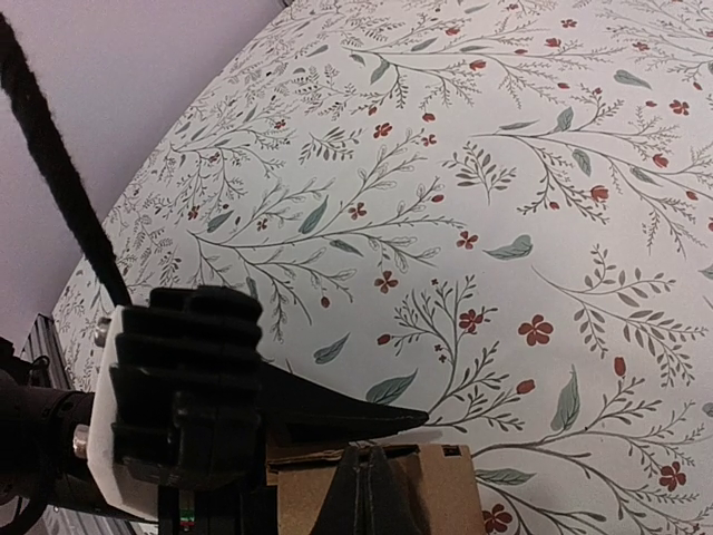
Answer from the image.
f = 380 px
the point at (460,389) z distance from camera = 18.2 cm
the point at (544,463) z distance from camera = 14.7 cm
camera depth of the point at (318,37) = 44.2 cm
